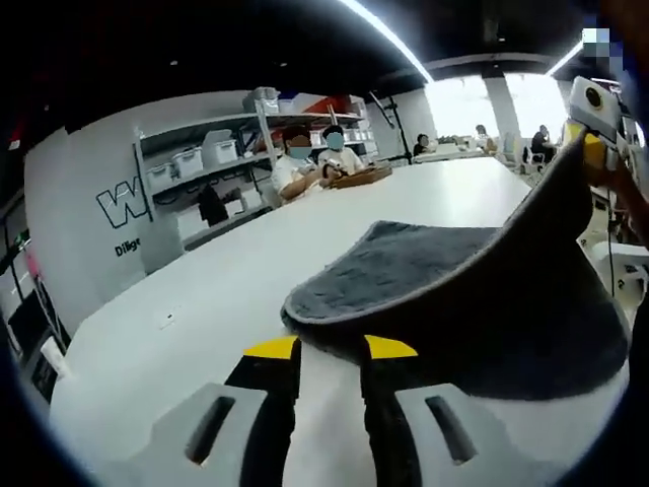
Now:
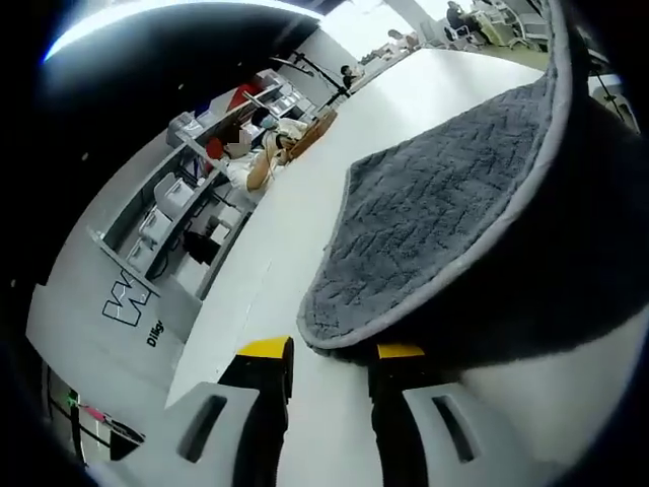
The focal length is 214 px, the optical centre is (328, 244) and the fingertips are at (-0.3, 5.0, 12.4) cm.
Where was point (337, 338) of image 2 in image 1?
[312, 318]
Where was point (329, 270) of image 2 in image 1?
[322, 278]
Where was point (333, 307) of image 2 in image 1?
[316, 300]
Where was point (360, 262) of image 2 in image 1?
[347, 283]
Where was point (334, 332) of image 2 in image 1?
[311, 314]
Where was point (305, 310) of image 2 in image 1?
[296, 294]
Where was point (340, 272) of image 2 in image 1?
[330, 283]
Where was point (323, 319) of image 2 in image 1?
[307, 304]
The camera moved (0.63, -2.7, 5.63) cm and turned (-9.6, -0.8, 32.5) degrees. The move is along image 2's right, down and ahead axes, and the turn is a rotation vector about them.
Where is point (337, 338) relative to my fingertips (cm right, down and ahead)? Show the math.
Same point in image 1: (312, 318)
Lens distortion: small
With the camera's turn undone = (312, 318) rotated by (9.6, 0.8, -32.5) degrees = (346, 278)
Disparity in y = 278 − 338 = -60 px
Pixels from centre = 278 − 244 = 34 px
Depth = (focal length × move down − pixels from centre × move ahead) / disparity = (214 × (-2.7) − 34 × 5.63) / (-60) = (-577.8 − 191.42) / (-60) = -769.22 / (-60) = 12.8 cm
Right of the camera ≈ 0.6 cm
Down from the camera ≈ 6.0 cm
Offset = (right, down, depth) − fingertips = (0.6, 6.0, 12.8) − (-0.3, 5.0, 12.4) = (0.9, 1.0, 0.4) cm
Would the fingertips close on that exact spot? yes
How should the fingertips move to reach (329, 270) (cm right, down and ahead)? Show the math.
Same point in image 1: (322, 278)
Lens distortion: small
With the camera's turn undone = (322, 278) rotated by (9.6, 0.8, -32.5) degrees = (334, 241)
Disparity in y = 241 − 270 = -29 px
Pixels from centre = 241 − 244 = -3 px
Depth = (focal length × move down − pixels from centre × move ahead) / disparity = (214 × (-2.7) − (-3) × 5.63) / (-29) = (-577.8 − (-16.89)) / (-29) = -560.91 / (-29) = 19.3 cm
Right of the camera = (x − centre x) × depth / focal length = (329 − 328) × 19.3 / 214 = 0.1 cm
Down from the camera = (y − centre y) × depth / focal length = (270 − 244) × 19.3 / 214 = 2.3 cm
Offset = (right, down, depth) − fingertips = (0.1, 2.3, 19.3) − (-0.3, 5.0, 12.4) = (0.4, -2.7, 6.9) cm
Would the fingertips close on that exact spot? no
